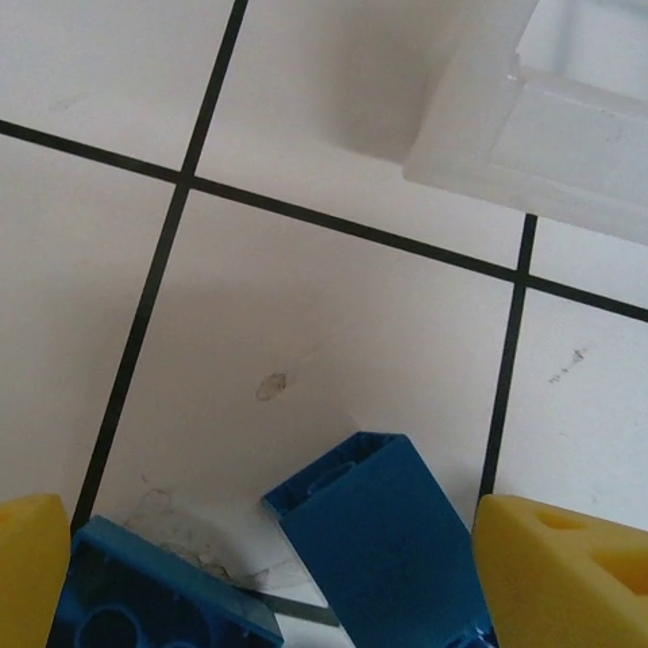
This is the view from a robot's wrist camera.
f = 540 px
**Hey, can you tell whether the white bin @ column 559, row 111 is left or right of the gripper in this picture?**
Right.

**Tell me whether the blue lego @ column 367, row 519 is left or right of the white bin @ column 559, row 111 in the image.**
Left.

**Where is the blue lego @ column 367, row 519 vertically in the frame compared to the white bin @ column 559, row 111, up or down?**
Down.

